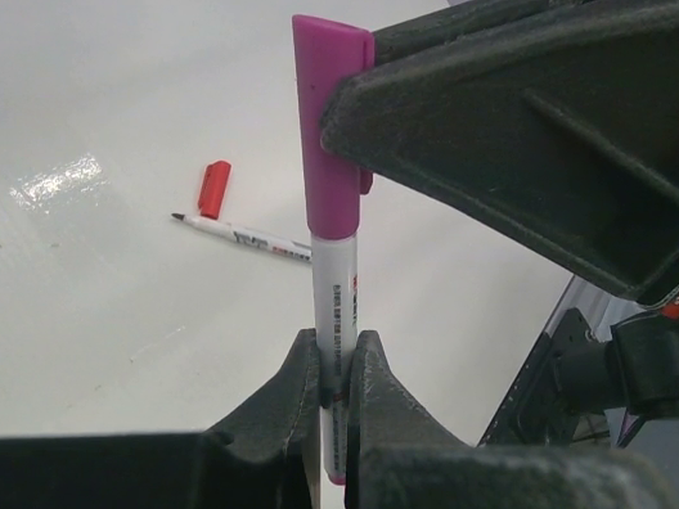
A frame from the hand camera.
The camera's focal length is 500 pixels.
Q1. Give me the depth of point 597,130. [inches] Number only.
A1. 3.5

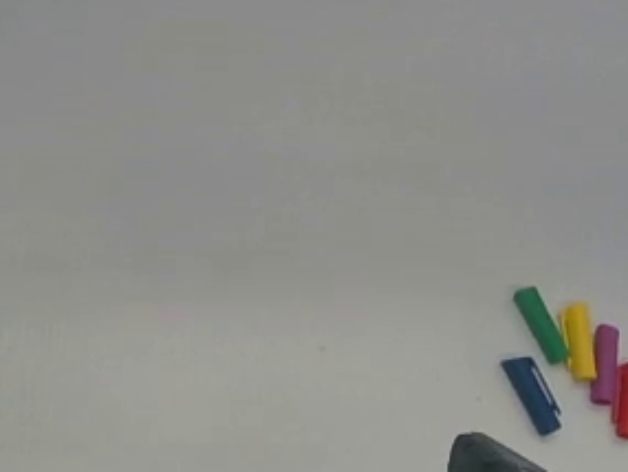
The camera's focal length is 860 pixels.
Q2. Give me the depth of point 331,115. [inches] Number only.
A2. 18.4

